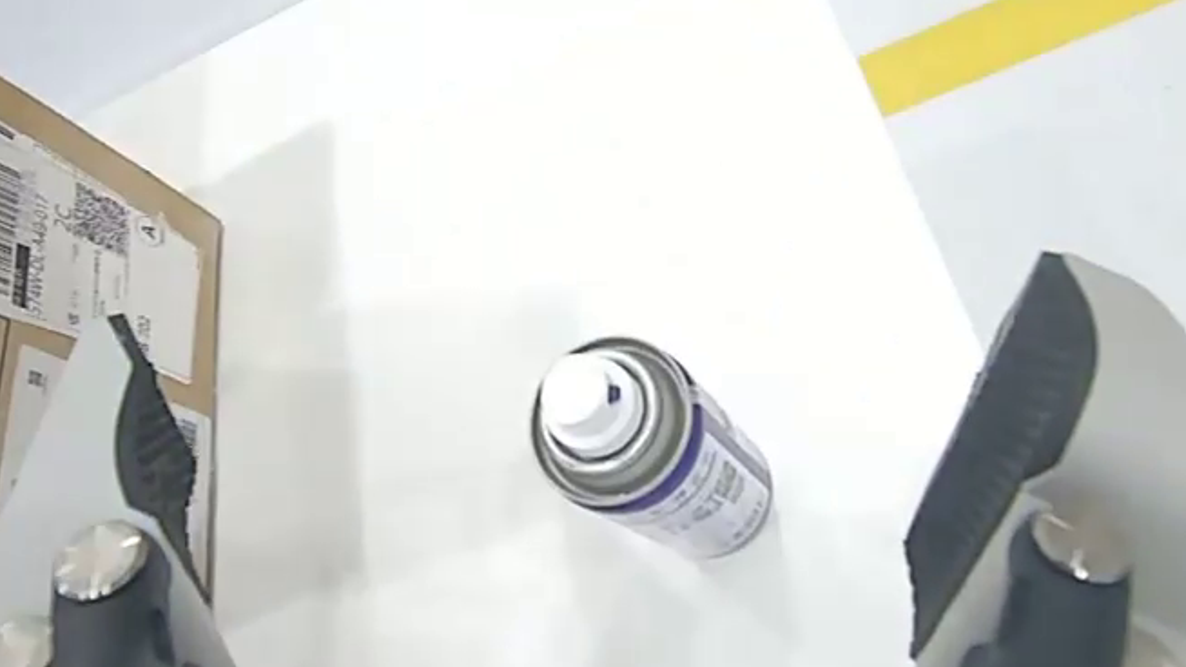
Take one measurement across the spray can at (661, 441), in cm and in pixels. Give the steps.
Physical span ~ 3.8 cm
Edges: (593, 510), (708, 396)
Span in pixels = sqrt((708 - 593)**2 + (510 - 396)**2) = 162 px
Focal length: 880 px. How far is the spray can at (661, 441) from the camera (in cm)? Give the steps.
Depth = focal length * physical span / span in pixels = 880 * 3.8 / 162 = 20.6 cm
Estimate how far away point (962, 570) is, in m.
0.09
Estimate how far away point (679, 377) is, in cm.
21.5
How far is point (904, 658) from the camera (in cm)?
25.3
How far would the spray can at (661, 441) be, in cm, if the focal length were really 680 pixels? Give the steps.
Depth = focal length * physical span / span in pixels = 680 * 3.8 / 162 = 16.0 cm
